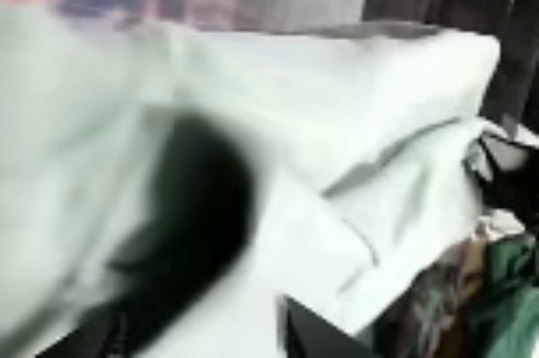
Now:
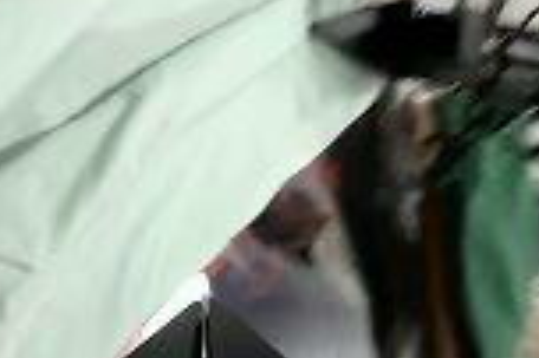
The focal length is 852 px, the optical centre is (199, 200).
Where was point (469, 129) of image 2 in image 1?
[512, 277]
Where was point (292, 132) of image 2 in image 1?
[432, 229]
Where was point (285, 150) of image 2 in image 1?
[426, 242]
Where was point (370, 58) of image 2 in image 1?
[484, 190]
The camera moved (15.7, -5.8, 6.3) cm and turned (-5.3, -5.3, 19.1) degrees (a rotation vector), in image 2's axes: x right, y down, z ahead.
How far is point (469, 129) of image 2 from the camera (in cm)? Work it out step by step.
Same point in image 1: (512, 277)
Lens distortion: small
Without the rotation = (512, 277) rotated by (5.3, 5.3, -19.1) degrees = (599, 77)
Parallax in x = 599 - 469 = 130 px
Pixels from centre = 599 - 199 = 400 px
Depth = (focal length * move right - pixels from centre * move ahead) / parallax = (852 * 15.7 - 400 * 6.3) / 130 = (13376.4 - 2520) / 130 = 10856.4 / 130 = 83.5 cm
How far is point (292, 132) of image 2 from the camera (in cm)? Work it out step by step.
Same point in image 1: (432, 229)
Lens distortion: small
Without the rotation = (432, 229) rotated by (5.3, 5.3, -19.1) degrees = (503, 57)
Parallax in x = 503 - 292 = 211 px
Pixels from centre = 503 - 199 = 304 px
Depth = (focal length * move right - pixels from centre * move ahead) / parallax = (852 * 15.7 - 304 * 6.3) / 211 = (13376.4 - 1915.2) / 211 = 11461.2 / 211 = 54.3 cm
